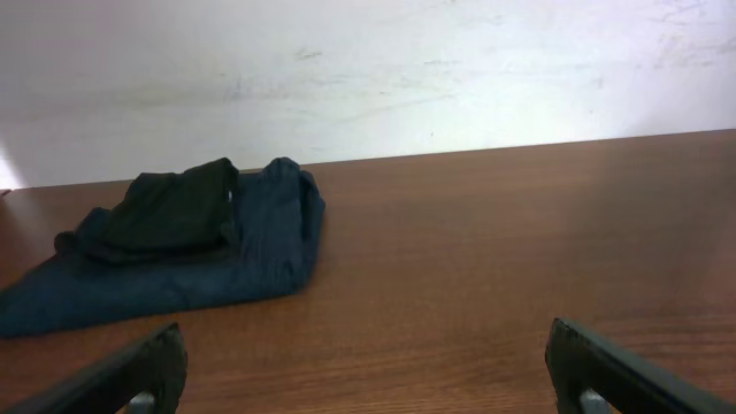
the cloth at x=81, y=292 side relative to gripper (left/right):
Left.
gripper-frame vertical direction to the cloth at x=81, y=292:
Down.
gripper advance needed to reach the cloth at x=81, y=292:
7 in.
